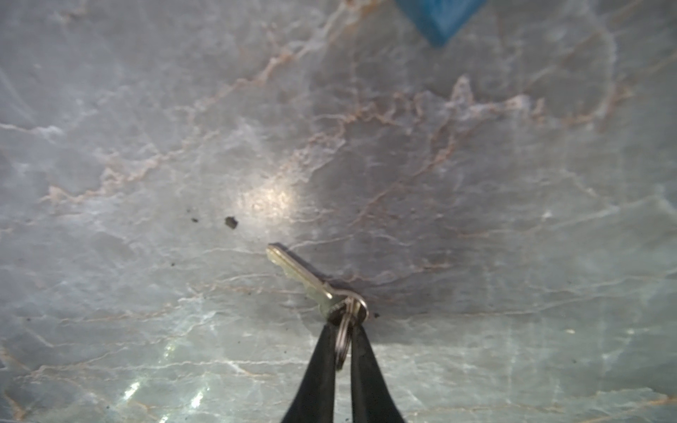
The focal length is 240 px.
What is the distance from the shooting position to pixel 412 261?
0.254 ft

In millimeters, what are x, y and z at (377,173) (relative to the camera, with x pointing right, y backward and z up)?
(10, -66, 8)

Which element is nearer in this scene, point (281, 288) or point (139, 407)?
point (281, 288)

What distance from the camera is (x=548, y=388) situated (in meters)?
0.101

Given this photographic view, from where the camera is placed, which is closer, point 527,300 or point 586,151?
point 586,151

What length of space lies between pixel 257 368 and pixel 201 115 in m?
0.109

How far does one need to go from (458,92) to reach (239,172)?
0.199ft

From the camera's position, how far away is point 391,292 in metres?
0.084

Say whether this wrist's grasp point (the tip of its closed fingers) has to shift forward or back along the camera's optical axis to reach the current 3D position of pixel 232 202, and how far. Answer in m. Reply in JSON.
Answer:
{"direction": "back", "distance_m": 0.020}

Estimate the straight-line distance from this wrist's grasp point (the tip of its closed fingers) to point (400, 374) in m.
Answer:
0.035

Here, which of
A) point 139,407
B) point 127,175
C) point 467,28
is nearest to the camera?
point 467,28

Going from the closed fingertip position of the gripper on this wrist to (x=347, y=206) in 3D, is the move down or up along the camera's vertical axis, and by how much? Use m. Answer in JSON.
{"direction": "up", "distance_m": 0.050}

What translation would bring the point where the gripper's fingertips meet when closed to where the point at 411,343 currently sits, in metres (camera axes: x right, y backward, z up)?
(0.029, -0.001, -0.002)

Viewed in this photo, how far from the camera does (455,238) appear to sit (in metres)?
0.072

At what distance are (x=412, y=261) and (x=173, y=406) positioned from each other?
16.5 cm

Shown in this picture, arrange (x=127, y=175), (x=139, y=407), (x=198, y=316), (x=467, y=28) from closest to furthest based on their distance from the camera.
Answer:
1. (x=467, y=28)
2. (x=127, y=175)
3. (x=198, y=316)
4. (x=139, y=407)

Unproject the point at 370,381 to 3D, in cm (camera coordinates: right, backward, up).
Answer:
(0.7, -6.4, -4.5)

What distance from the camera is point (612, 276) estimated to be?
73 millimetres

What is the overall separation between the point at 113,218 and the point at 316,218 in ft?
0.232

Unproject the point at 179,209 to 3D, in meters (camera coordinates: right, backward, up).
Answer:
(-0.053, -0.077, -0.002)

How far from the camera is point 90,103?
0.210ft

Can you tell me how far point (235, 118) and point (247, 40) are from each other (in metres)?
0.017

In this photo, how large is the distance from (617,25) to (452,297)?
0.246 ft

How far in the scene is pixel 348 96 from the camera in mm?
58

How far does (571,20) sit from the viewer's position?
48 mm

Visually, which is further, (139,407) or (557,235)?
(139,407)

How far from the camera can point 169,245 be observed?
0.084 m
